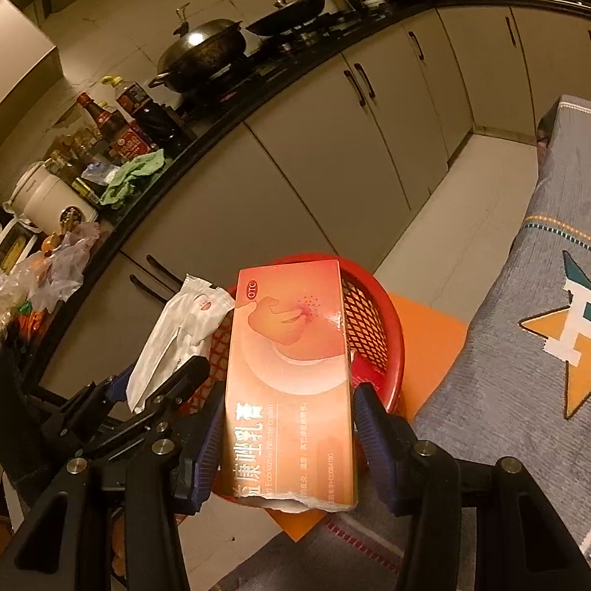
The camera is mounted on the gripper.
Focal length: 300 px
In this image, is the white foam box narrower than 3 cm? Not found.
